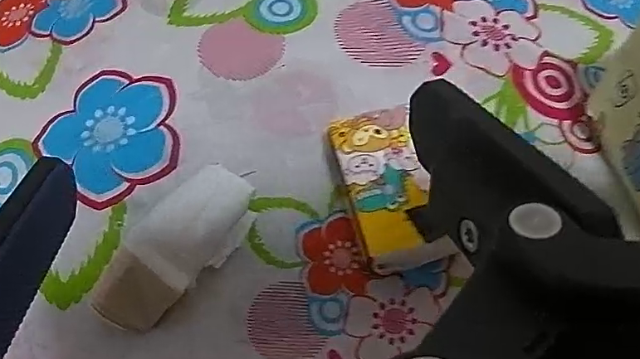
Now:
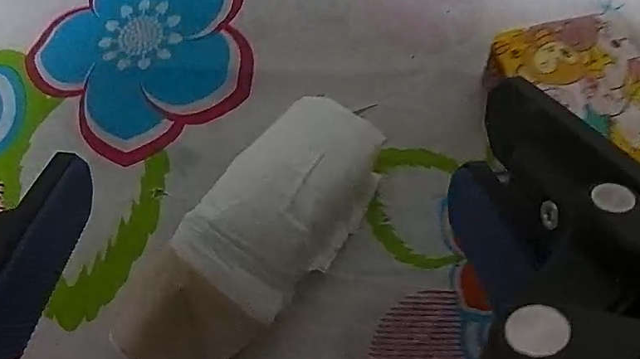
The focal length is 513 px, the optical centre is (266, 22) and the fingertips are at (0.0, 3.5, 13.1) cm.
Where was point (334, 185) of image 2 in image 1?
[221, 216]
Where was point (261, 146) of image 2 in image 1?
[178, 193]
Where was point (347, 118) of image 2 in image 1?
[231, 178]
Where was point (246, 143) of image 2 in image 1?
[170, 193]
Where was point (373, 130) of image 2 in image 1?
[247, 185]
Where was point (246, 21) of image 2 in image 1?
[177, 120]
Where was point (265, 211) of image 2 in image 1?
[177, 228]
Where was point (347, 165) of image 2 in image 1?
[229, 205]
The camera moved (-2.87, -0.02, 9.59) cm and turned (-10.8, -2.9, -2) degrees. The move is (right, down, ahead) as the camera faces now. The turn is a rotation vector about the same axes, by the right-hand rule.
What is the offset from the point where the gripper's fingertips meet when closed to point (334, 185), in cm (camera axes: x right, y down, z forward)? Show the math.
In image 1: (221, 216)
Lens distortion: too large to triangulate
Depth by eye ≈ 12.4 cm
Right of the camera ≈ 1.7 cm
Down from the camera ≈ 4.1 cm
From the fingertips = (right, down, depth) - fingertips = (1.7, 4.1, 12.4) - (0.0, 3.5, 13.1) = (1.7, 0.6, -0.7) cm
Between the fingers? yes
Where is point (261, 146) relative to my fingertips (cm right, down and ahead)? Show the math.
In image 1: (178, 193)
Lens distortion: too large to triangulate
Depth by eye ≈ 13.1 cm
Right of the camera = (x - centre x) × depth / focal length = (261 - 266) × 13.1 / 513 = -0.1 cm
Down from the camera = (y - centre y) × depth / focal length = (146 - 22) × 13.1 / 513 = 3.2 cm
From the fingertips = (right, down, depth) - fingertips = (-0.1, 3.2, 13.1) - (0.0, 3.5, 13.1) = (-0.1, -0.3, 0.0) cm
Between the fingers? yes
